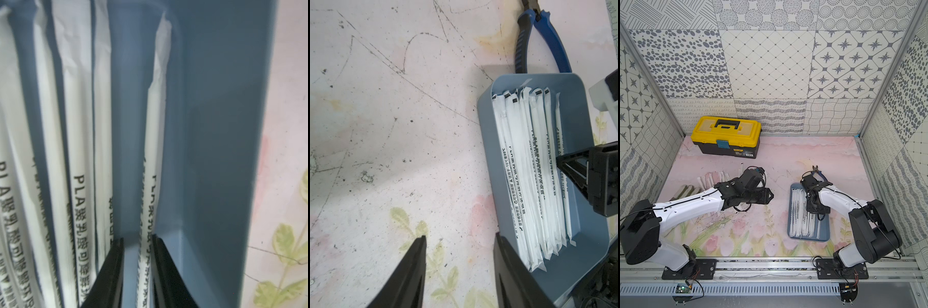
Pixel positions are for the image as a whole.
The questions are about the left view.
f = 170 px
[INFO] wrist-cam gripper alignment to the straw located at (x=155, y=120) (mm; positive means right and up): (9, 63)
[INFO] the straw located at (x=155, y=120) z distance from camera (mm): 85
